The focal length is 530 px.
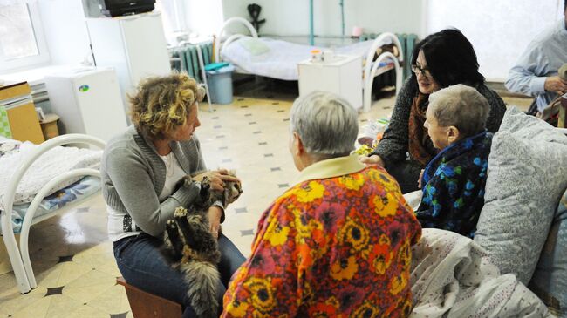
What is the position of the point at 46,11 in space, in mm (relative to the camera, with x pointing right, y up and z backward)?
(-2304, 1434, -5148)

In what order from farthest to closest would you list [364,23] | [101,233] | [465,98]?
[364,23]
[101,233]
[465,98]

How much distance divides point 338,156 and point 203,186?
854 millimetres

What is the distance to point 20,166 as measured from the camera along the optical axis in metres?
2.59

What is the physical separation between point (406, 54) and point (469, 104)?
467cm

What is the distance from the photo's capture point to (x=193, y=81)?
2.02 m

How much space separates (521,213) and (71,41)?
470 cm

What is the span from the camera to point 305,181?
1325mm

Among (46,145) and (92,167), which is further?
(92,167)

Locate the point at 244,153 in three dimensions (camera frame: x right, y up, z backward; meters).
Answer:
(-0.34, 0.05, -4.61)

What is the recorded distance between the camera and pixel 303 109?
1.37m

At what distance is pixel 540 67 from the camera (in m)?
3.04

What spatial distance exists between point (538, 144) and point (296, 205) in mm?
916

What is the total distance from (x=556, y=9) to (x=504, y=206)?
435 centimetres

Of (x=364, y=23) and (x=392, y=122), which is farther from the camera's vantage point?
(x=364, y=23)

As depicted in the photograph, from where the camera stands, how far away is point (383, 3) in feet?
20.5

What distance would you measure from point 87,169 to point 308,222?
2.10m

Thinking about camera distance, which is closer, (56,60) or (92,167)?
(92,167)

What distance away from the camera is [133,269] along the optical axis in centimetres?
192

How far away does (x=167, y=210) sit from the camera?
1.96 m

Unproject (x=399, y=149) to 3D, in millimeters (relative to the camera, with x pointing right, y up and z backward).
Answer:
(557, 46, -2549)

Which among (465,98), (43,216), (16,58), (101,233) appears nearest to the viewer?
(465,98)

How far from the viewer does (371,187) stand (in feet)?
4.32
